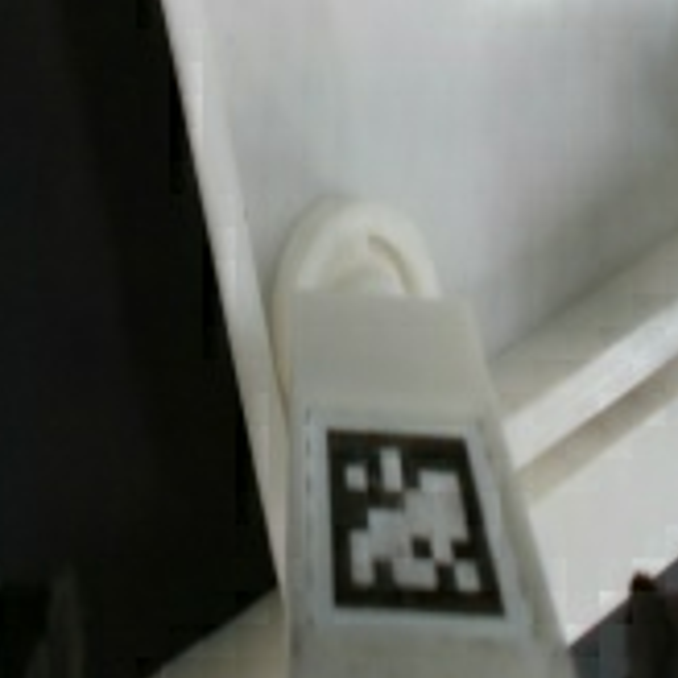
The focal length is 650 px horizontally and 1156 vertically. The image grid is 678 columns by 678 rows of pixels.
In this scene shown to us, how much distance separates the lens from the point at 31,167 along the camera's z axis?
139 millimetres

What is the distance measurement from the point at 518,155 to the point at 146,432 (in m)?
0.099

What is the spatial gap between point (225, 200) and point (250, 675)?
0.190 feet

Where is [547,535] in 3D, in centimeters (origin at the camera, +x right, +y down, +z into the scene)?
(4.5, 2.4, 14.6)

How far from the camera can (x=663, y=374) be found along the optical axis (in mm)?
151

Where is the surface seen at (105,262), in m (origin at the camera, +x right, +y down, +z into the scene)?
(-0.053, -0.010, 0.145)

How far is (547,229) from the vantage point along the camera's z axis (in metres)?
0.171

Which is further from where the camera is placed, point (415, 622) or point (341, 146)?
point (341, 146)

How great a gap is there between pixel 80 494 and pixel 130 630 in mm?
21

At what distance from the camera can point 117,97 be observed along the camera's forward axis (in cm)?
14.3

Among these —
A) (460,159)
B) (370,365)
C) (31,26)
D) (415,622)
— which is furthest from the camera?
(460,159)

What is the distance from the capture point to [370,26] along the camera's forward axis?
15.5 cm

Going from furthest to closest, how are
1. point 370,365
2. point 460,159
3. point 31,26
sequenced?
point 460,159 → point 31,26 → point 370,365

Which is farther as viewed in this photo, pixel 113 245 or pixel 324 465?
pixel 113 245

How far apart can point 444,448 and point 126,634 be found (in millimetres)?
91

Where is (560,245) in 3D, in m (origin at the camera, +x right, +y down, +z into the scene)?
(0.057, -0.014, 0.172)

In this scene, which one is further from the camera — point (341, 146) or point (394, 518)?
point (341, 146)

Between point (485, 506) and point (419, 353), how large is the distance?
0.075 feet

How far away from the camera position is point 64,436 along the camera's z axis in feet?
0.476

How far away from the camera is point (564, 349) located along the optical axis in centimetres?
15.6

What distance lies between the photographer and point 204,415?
0.501 ft

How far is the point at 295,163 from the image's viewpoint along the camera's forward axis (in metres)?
0.153

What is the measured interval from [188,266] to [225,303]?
0.028 metres
